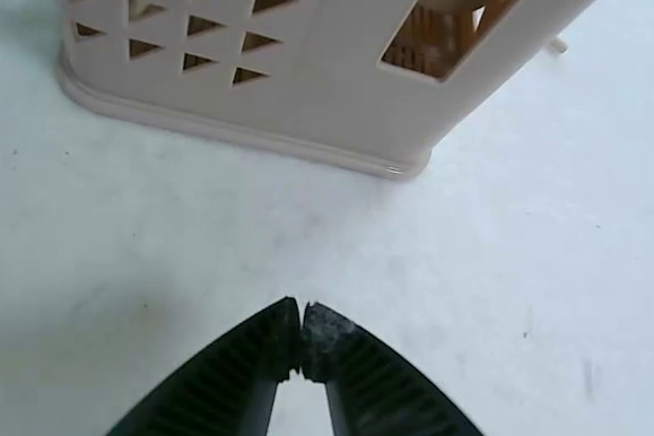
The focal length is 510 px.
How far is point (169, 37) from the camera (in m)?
0.152
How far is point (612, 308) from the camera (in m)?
0.236
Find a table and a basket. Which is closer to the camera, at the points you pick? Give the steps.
Table: pixel (554, 307), depth ≈ 22.6 cm
Basket: pixel (306, 92), depth ≈ 17.1 cm
Comparison: 17.1 < 22.6
Closer to the camera: basket
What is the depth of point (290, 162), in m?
0.206
